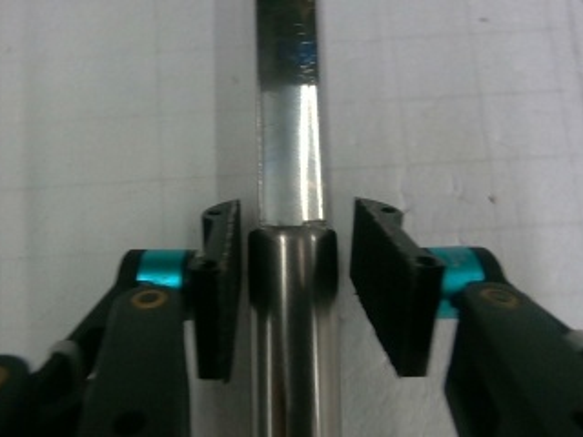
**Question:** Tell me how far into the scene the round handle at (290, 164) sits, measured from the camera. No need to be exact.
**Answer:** 9 centimeters

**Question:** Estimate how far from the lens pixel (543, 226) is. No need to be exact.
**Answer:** 12 centimeters

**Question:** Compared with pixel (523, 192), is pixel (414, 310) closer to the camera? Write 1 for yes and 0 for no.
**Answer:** 1

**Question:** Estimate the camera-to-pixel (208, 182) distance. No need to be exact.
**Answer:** 11 centimeters

